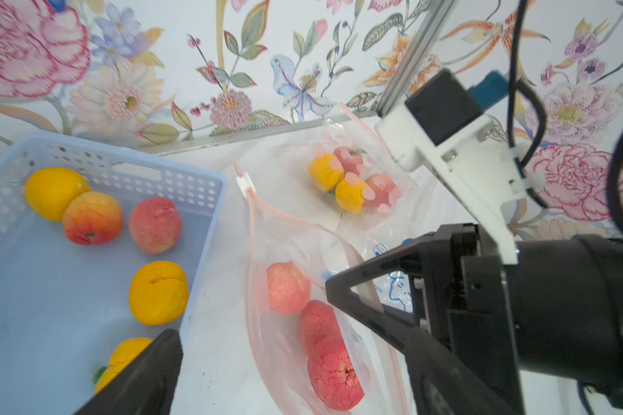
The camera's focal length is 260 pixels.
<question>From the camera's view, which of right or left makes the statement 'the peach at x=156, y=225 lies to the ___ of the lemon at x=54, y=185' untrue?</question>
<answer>left</answer>
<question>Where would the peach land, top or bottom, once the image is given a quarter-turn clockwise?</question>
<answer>top</answer>
